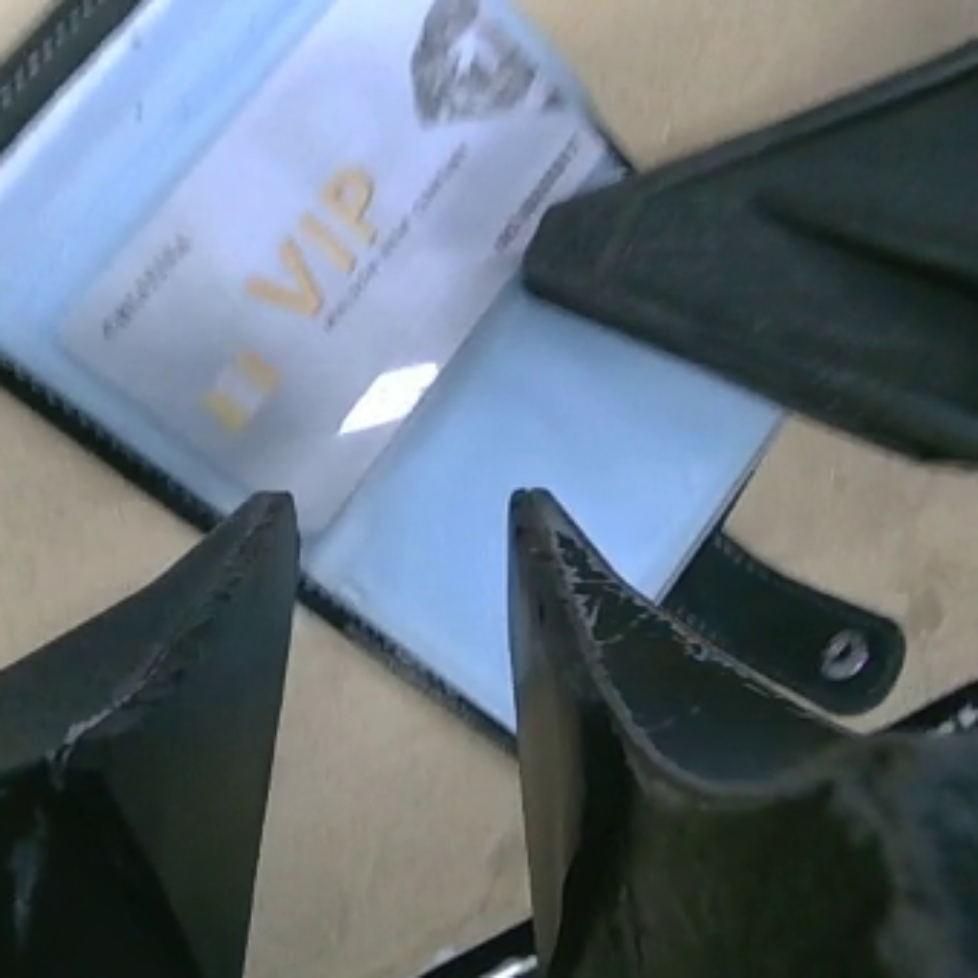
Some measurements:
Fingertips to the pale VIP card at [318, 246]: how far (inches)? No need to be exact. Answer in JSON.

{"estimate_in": 2}

